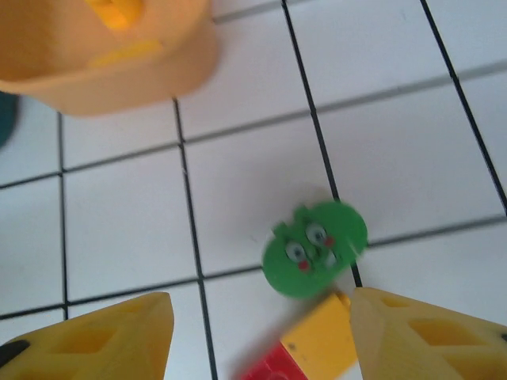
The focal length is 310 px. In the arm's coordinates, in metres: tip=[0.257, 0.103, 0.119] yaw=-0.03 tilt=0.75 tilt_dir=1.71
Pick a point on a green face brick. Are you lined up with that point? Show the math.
Green face brick: pixel (310, 249)
Spot straight below the gripper: (282, 296)
Gap right in the image ~ 0.016 m
Gap up in the image ~ 0.024 m
Image right, in the arm's axes = (cos(yaw), sin(yaw)) = (cos(-0.03), sin(-0.03)) = (1.000, -0.030)
Image up, in the arm's axes = (-sin(yaw), cos(yaw)) = (0.030, 1.000)
Move = gap right * image right + gap up * image up = 0.016 * (1.000, -0.030) + 0.024 * (0.030, 1.000) = (0.017, 0.024) m
New position = tip + move = (0.257, 0.103) + (0.017, 0.024) = (0.274, 0.127) m
Distance to move = sqrt(0.017**2 + 0.024**2) = 0.029 m
Lined up (within 0.02 m)? 0.029 >= 0.02, so no
